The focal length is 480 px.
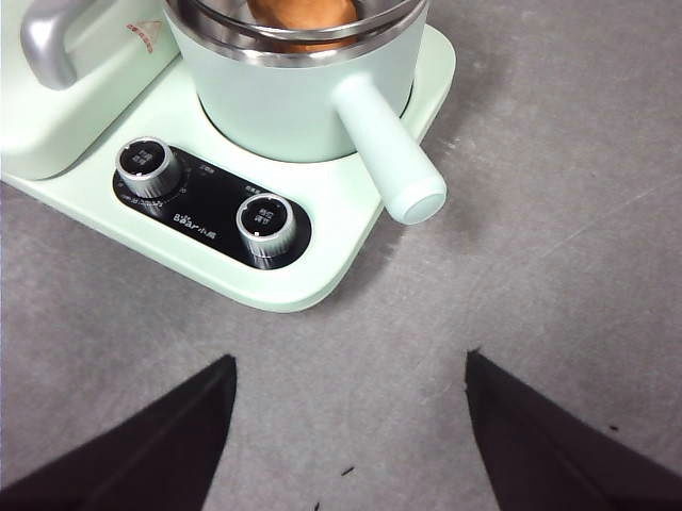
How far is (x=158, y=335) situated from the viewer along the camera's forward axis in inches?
12.68

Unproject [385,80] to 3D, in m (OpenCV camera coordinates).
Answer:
(0.020, -0.100, 0.276)

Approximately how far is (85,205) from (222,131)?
0.321ft

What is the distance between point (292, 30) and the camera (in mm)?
237

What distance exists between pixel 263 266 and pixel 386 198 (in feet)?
0.291

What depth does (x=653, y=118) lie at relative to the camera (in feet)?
1.354

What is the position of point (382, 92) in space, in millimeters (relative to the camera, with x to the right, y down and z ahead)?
(19, -95, 282)

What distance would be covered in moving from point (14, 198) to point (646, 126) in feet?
1.683

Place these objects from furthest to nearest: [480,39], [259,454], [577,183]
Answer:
[480,39], [577,183], [259,454]

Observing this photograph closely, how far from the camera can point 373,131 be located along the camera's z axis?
0.250 metres

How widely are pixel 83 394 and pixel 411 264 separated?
23.2 centimetres

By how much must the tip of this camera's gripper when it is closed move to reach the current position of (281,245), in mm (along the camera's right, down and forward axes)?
(-41, -35, 159)

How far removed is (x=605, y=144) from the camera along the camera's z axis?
15.72 inches

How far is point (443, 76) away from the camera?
356mm

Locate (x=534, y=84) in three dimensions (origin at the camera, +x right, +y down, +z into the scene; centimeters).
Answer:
(16.4, -15.1, 42.9)

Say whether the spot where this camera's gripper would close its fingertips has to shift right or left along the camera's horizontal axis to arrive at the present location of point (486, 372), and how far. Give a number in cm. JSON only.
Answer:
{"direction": "right", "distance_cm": 3.0}

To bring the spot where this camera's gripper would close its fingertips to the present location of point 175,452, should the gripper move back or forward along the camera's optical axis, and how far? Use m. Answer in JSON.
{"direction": "back", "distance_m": 0.034}

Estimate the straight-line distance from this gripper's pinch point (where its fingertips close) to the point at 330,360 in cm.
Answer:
19.8

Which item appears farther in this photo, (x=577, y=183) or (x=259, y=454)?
(x=577, y=183)

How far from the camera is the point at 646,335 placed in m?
0.326

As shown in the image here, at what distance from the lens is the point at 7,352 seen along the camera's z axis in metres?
0.315

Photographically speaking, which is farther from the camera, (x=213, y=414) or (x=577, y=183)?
(x=577, y=183)

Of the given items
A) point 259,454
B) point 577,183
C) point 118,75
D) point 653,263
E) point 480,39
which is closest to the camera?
point 259,454

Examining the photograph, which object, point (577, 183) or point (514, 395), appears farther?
point (577, 183)

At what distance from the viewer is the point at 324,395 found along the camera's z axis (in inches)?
12.05

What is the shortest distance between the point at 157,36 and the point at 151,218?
13.2 cm

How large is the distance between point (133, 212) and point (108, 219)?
0.016 meters
